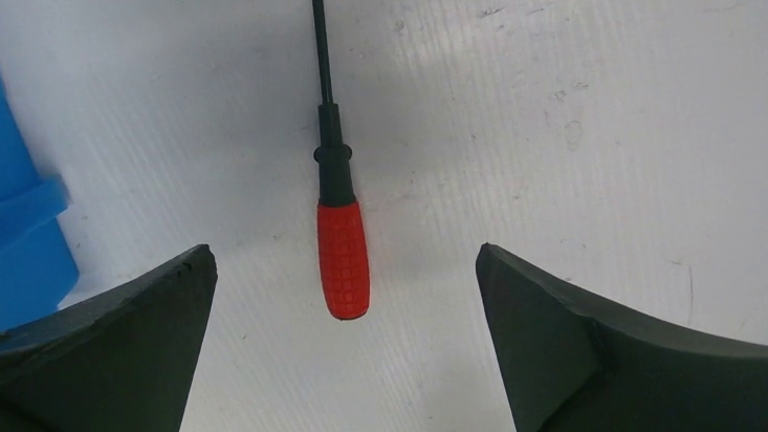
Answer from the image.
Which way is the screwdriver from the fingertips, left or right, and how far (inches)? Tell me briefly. Maybe 0.1 inches left.
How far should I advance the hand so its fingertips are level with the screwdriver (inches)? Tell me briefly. Looks like 1.1 inches.
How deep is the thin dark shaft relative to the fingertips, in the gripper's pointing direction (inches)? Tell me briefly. Close to 3.6 inches.
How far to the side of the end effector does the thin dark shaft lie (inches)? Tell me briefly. Around 0.4 inches left.
